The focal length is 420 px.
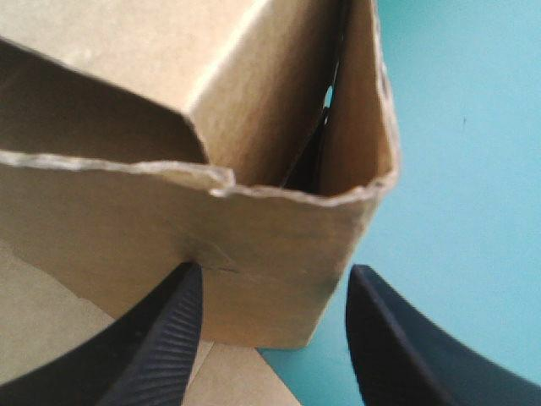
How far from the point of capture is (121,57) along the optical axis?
0.287 feet

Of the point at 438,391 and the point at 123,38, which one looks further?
the point at 123,38

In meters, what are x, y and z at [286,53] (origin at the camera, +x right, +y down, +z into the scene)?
(0.005, -0.039, 0.125)

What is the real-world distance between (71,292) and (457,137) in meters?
0.266

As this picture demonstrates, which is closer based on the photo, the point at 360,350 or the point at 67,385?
the point at 67,385

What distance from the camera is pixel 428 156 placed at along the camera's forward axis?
28.1 cm

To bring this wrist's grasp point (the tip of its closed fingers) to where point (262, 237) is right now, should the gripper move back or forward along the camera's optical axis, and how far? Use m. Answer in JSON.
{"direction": "back", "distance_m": 0.026}

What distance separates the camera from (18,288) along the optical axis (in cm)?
25.3

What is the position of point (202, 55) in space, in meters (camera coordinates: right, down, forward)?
(-0.014, -0.027, 0.087)

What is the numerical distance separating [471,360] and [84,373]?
0.065m

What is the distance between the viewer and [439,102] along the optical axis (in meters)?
0.296

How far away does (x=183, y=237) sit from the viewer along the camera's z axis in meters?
0.106

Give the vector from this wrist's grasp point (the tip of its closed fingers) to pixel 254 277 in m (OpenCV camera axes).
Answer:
(-0.006, -0.004, 0.003)

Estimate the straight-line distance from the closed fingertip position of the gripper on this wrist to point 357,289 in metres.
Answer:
0.026

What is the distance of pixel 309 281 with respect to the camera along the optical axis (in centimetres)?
12.1

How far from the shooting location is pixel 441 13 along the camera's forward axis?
32.7 centimetres

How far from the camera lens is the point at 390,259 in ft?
0.837

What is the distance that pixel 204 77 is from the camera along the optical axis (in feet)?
0.279

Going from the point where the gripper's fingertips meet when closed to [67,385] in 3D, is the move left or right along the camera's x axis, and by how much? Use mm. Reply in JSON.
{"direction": "left", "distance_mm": 32}

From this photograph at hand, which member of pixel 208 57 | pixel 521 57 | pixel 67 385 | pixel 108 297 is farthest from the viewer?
pixel 521 57

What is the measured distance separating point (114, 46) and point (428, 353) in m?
0.087

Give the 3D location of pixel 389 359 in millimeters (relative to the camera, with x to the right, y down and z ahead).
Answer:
(24, 36, 86)

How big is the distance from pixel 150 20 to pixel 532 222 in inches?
10.27

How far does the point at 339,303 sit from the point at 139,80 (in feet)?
0.647

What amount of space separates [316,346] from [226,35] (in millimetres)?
196

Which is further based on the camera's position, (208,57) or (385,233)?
(385,233)

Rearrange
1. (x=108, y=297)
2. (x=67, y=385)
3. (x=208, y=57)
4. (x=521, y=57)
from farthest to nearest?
(x=521, y=57) → (x=108, y=297) → (x=208, y=57) → (x=67, y=385)
